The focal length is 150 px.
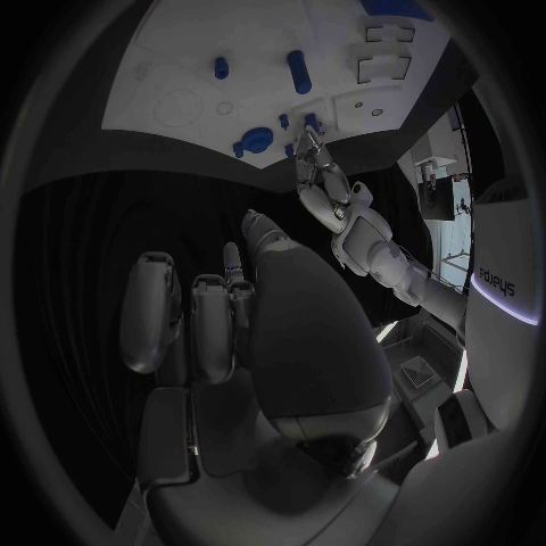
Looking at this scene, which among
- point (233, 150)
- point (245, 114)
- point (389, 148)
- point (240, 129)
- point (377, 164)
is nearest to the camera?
point (245, 114)

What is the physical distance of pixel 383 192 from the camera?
1.046 meters

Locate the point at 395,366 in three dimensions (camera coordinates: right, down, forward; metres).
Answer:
(2.253, 1.371, 1.982)

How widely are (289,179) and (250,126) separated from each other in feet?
1.361

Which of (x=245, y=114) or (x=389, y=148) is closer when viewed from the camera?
(x=245, y=114)

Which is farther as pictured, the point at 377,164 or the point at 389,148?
the point at 377,164

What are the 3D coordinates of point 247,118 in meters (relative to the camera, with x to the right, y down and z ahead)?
(-0.036, -0.198, 0.197)

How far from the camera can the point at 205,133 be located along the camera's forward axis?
0.201 m

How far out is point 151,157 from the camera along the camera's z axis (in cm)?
19.6

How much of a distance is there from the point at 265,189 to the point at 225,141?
47.6 centimetres

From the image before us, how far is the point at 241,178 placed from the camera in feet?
1.544

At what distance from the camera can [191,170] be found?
0.307 m

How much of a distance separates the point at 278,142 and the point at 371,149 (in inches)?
12.48

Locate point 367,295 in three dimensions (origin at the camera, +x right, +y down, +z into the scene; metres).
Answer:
(0.830, 0.160, 1.127)

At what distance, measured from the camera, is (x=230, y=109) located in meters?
0.167

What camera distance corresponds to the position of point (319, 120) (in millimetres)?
214

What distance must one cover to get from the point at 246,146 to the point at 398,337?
347.1 centimetres

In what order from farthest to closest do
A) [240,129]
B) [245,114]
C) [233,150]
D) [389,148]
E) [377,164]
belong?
[377,164]
[389,148]
[233,150]
[240,129]
[245,114]

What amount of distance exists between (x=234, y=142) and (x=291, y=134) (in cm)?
11.9

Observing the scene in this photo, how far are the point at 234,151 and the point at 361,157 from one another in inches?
17.38

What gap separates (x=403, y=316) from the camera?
3.785ft

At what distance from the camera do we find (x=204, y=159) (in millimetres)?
282

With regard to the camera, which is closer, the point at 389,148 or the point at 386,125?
the point at 386,125
